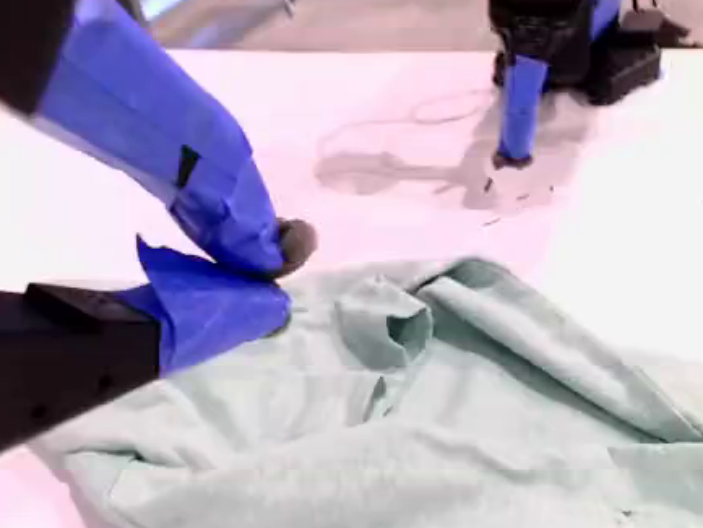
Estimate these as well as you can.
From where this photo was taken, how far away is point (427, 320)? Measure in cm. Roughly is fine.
about 26 cm
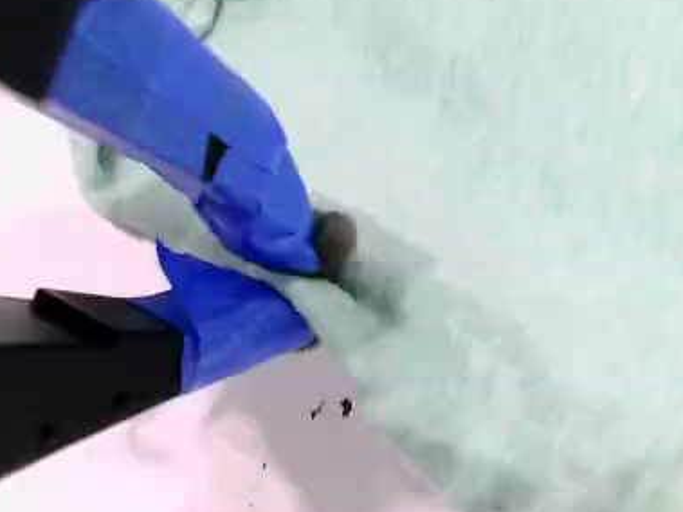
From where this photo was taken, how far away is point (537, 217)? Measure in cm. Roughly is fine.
about 13 cm
